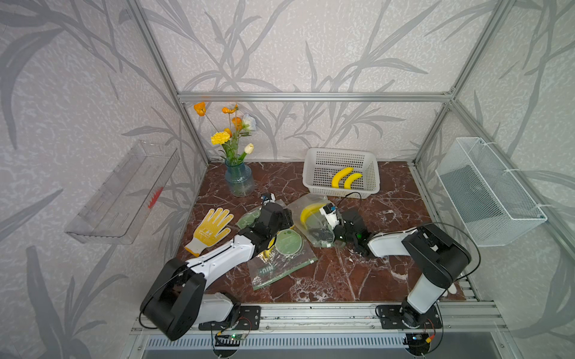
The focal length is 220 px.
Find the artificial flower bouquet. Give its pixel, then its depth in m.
(228, 139), 0.880 m
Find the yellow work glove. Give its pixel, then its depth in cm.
(213, 229), 95.8 cm
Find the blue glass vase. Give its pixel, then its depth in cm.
(239, 179), 100.0 cm
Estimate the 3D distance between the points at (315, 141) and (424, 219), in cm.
64.5
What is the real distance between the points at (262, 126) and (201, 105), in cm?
29.1
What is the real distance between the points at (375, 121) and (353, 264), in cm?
67.7
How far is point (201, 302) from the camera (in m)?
0.451
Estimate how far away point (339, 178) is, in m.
1.119
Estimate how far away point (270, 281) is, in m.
0.824
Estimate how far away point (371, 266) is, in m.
0.870
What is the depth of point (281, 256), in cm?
87.7
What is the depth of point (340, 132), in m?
1.145
